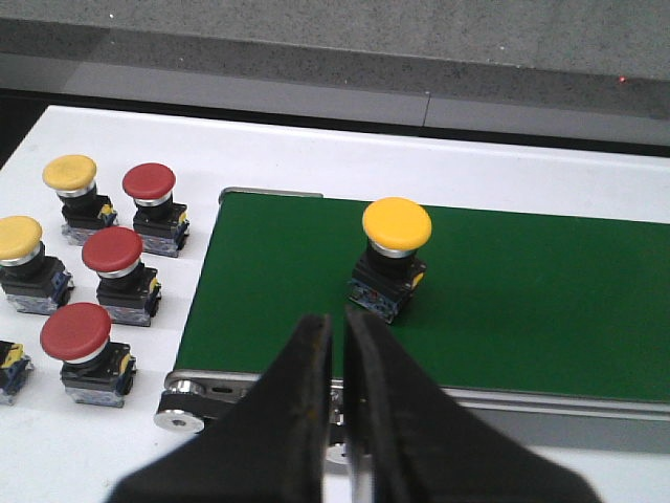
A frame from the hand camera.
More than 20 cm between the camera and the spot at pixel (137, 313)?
Yes.
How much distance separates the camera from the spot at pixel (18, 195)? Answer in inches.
18.6 in.
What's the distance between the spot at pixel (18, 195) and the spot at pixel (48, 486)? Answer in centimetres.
27.2 cm.
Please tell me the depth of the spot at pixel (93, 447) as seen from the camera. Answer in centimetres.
32.6 cm.
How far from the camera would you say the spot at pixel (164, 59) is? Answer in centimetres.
52.2 cm.
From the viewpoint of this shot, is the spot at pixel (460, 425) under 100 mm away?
Yes.
